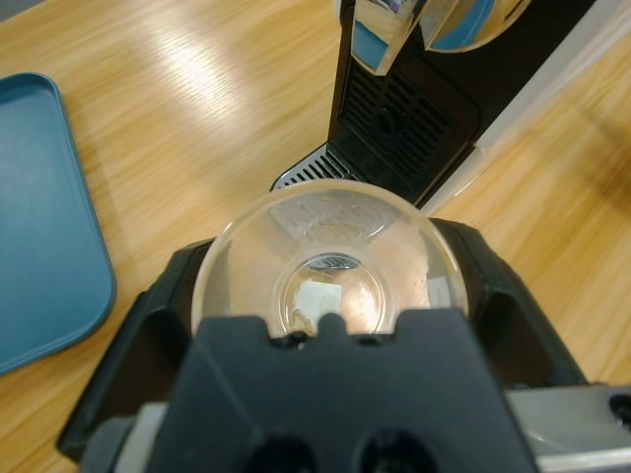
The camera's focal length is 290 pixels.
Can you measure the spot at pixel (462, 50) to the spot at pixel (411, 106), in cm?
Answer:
4.5 cm.
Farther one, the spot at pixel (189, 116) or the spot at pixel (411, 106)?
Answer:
The spot at pixel (189, 116).
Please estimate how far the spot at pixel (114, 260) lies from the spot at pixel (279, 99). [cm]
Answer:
19.1 cm.
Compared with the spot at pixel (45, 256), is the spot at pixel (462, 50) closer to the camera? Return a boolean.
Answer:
True
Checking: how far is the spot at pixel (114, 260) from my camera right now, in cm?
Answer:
21.0 cm.
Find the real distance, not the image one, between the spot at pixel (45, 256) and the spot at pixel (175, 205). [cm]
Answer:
9.5 cm.
